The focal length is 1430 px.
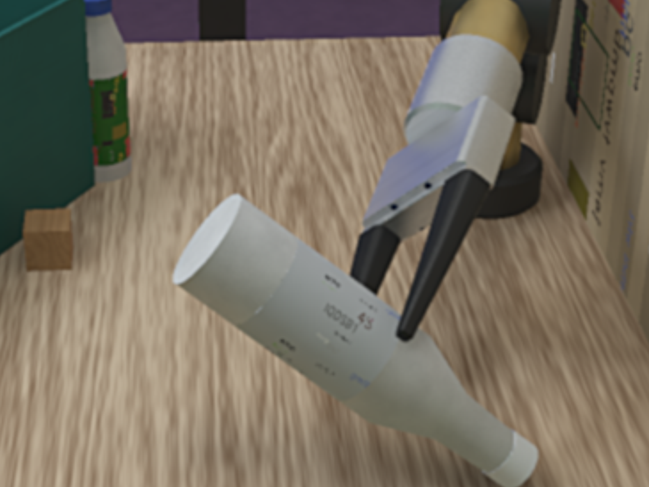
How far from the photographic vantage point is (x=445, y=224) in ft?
2.698

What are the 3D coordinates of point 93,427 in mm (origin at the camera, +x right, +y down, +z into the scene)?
(-144, 114, 893)

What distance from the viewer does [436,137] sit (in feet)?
2.956

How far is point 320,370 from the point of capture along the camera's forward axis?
79.0cm

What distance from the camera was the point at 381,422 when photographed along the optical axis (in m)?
0.809

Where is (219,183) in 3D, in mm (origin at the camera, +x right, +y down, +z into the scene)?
(-86, -49, 1178)

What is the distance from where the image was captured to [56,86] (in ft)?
3.553

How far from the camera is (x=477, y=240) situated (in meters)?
1.106

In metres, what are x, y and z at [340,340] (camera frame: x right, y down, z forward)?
(0.008, 0.052, 0.781)

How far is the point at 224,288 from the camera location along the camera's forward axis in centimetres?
76.5

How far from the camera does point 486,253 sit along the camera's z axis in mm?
1090

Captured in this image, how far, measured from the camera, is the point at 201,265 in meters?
0.758
